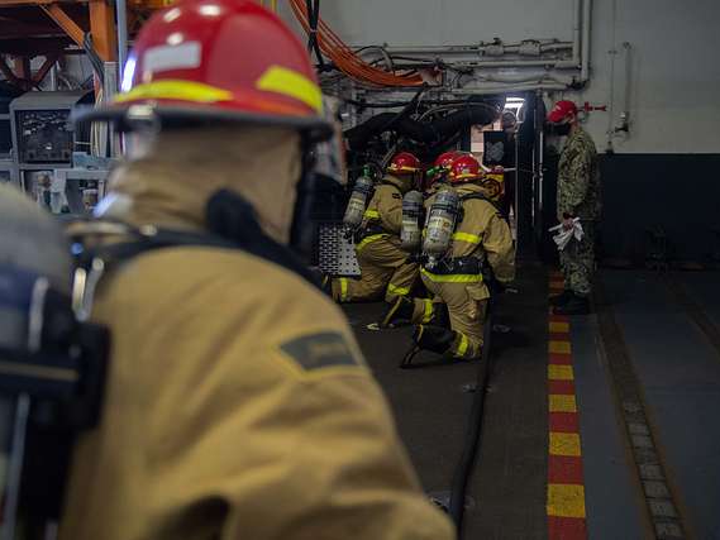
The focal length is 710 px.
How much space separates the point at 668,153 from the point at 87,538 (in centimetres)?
1025

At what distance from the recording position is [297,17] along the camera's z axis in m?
9.21

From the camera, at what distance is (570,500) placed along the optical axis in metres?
3.46

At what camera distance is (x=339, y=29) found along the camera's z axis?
10.3m

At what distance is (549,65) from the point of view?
9.83 metres

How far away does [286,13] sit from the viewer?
10.4m

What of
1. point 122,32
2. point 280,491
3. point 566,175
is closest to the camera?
point 280,491

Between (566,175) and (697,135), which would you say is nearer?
(566,175)

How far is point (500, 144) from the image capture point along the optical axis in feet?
32.4

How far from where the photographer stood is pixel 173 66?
3.87 ft

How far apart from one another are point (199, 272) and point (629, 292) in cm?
800

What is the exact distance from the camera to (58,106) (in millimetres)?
6101

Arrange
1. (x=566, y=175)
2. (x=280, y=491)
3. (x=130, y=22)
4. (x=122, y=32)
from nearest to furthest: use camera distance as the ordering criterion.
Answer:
(x=280, y=491) < (x=122, y=32) < (x=130, y=22) < (x=566, y=175)

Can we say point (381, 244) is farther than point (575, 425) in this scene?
Yes

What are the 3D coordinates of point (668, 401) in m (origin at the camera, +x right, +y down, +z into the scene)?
(2.05, 0.87, 4.73)

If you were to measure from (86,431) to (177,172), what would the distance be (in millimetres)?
395

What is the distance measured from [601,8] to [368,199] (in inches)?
177

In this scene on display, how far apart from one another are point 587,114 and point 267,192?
9606 millimetres

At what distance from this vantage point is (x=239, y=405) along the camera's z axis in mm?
871

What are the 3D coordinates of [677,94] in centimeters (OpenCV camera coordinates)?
(435, -241, 975)

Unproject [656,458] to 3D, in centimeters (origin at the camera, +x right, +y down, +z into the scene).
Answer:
(161, 103, 388)

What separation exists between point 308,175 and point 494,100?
29.1 ft
